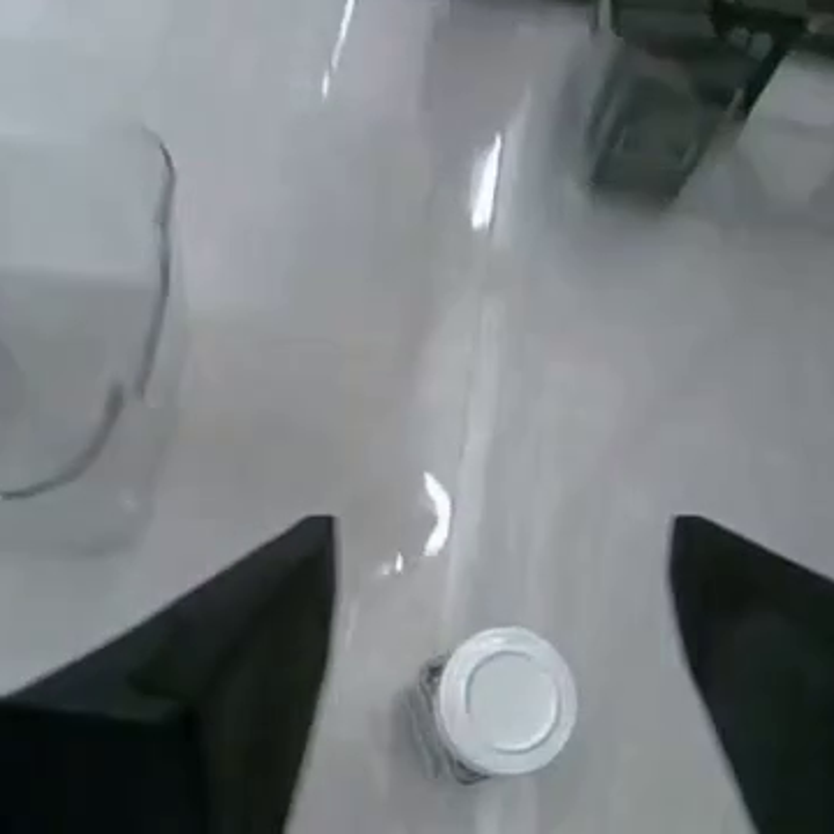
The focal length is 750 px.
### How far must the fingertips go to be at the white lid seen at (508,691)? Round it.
Estimated at 15 cm.

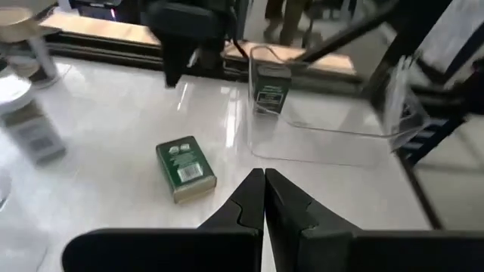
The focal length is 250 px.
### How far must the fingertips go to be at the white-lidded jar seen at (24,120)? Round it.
Estimated at 32 cm.

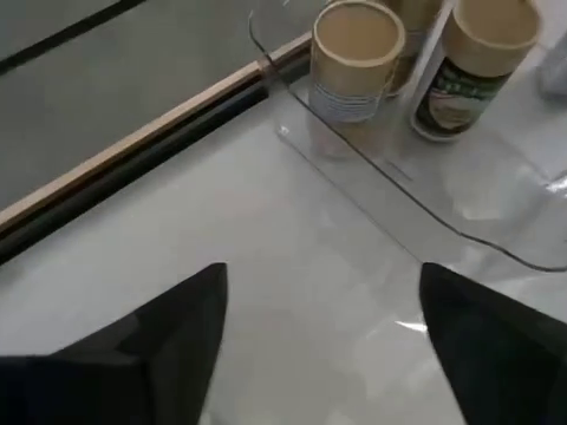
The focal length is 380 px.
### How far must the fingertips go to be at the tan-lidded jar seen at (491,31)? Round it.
Estimated at 23 cm.

